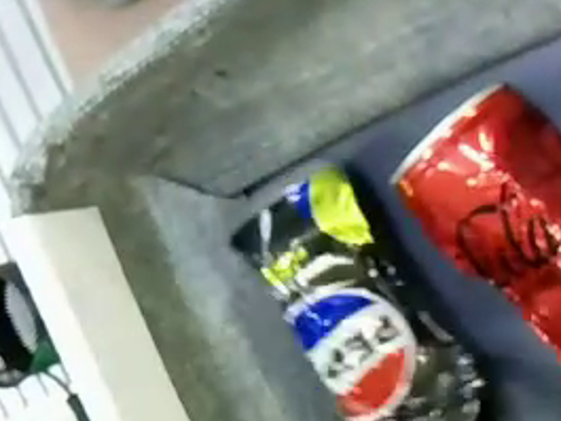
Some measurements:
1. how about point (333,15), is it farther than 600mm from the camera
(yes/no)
No
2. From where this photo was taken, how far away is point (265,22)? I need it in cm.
Around 24.1cm
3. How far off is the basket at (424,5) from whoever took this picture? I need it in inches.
Around 9.6in
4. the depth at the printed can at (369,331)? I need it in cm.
Around 25.4cm
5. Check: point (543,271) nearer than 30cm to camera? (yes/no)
Yes
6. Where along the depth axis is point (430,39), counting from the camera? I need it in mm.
Around 252mm
